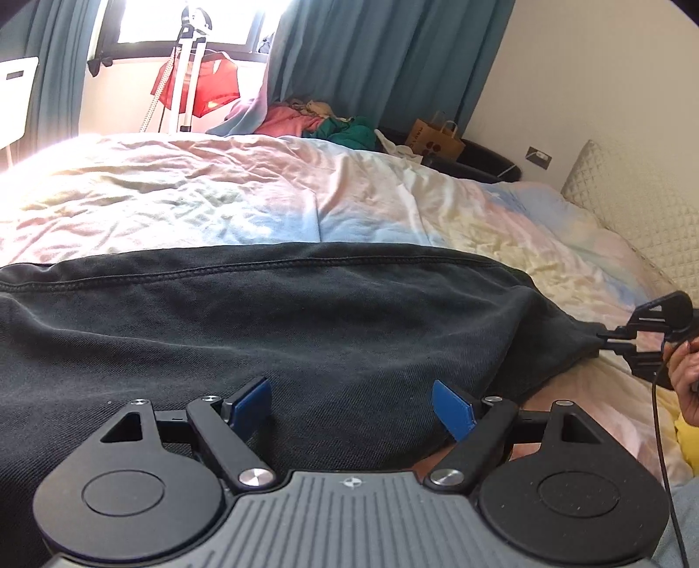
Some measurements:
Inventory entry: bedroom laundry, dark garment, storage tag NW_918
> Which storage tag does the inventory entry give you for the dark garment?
NW_918
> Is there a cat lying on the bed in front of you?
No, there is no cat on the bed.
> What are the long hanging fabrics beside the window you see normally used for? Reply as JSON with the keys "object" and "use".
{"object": "curtains", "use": "covering a window to block light and give privacy"}
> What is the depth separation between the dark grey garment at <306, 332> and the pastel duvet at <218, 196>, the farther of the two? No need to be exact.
Roughly 20 centimetres.
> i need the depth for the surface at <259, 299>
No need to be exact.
Roughly 27 centimetres.
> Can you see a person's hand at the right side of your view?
Yes, a hand is visible.
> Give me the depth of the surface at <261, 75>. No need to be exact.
Roughly 134 centimetres.
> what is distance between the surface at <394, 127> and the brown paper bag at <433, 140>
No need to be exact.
Roughly 26 centimetres.
